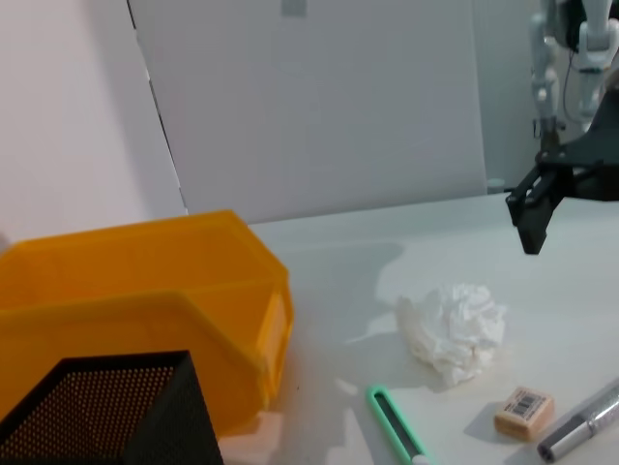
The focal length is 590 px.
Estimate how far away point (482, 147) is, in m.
0.76
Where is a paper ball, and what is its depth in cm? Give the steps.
Position in the image: (454, 330)
Edges: (409, 346), (505, 321)
Apparent size = √((505 - 409)² + (346 - 321)²) = 99 px
Actual size ≈ 6.9 cm
Depth = focal length · actual size / apparent size = 590 · 6.9 / 99 = 41.1 cm
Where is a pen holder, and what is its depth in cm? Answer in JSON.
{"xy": [107, 408], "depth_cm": 30.9}
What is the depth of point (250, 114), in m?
0.77
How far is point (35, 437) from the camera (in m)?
0.28
